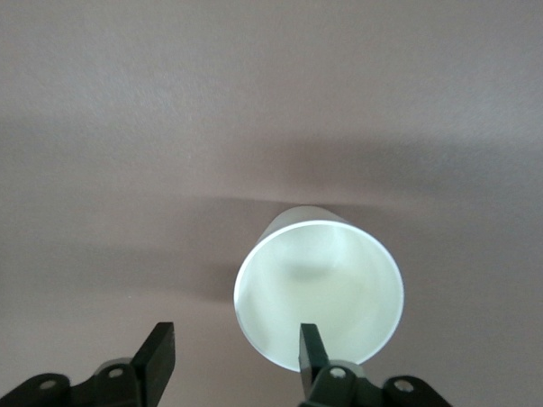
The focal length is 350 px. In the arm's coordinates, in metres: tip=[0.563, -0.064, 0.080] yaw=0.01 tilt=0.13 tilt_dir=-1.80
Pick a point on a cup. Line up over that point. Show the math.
Cup: at (315, 270)
Going straight down, the gripper lands at: (246, 281)
Error right in the picture: about 0.048 m
Error up in the picture: about 0.010 m
Picture right, in the arm's axes = (cos(yaw), sin(yaw)) = (cos(0.01), sin(0.01)) = (1.000, 0.010)
Picture up, in the arm's axes = (-sin(yaw), cos(yaw)) = (-0.010, 1.000)
Move = error right * picture right + error up * picture up = 0.048 * (1.000, 0.010) + 0.010 * (-0.010, 1.000) = (0.048, 0.010) m
Target = tip + move = (0.563, -0.064) + (0.048, 0.010) = (0.611, -0.054) m
Length of the move = sqrt(0.048^2 + 0.010^2) = 0.049 m
Lined up before the move (within 0.02 m)? 0.049 >= 0.02, so no
